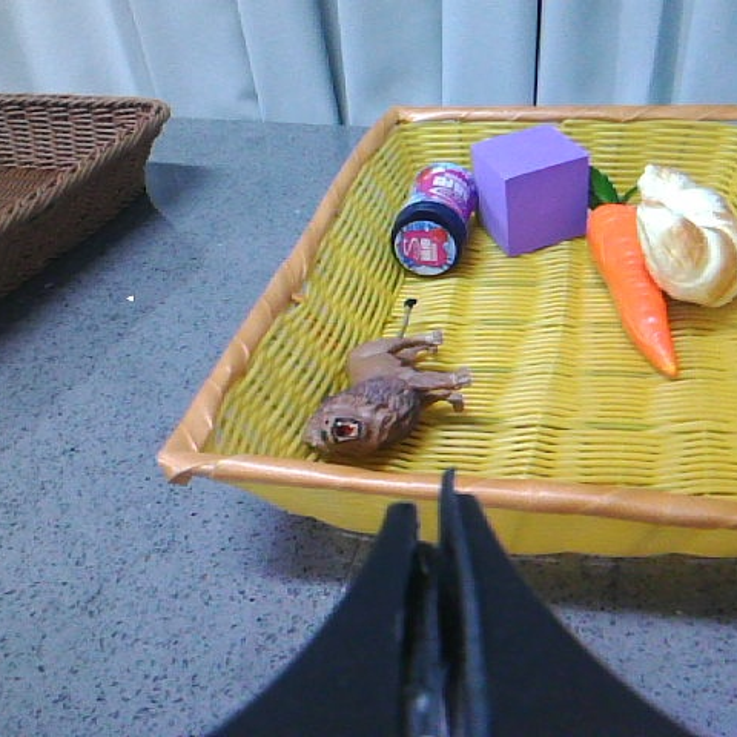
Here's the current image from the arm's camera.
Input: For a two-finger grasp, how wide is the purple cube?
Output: Approx. 7.4 centimeters.
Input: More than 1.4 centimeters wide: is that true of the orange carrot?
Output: Yep.
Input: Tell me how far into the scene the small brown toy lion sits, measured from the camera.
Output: Approx. 34.4 centimeters.
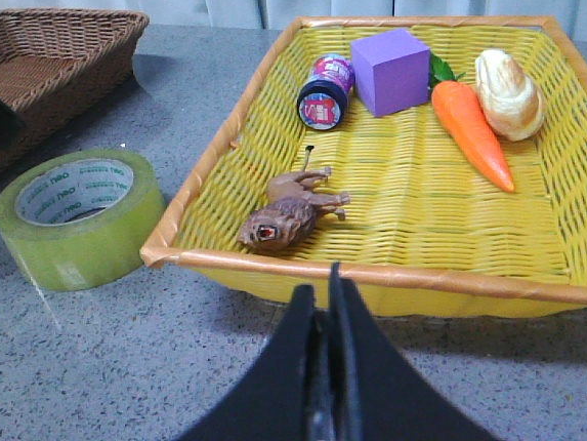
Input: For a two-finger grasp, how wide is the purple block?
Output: Approx. 7.7 centimeters.
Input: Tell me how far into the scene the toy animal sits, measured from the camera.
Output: Approx. 33.9 centimeters.
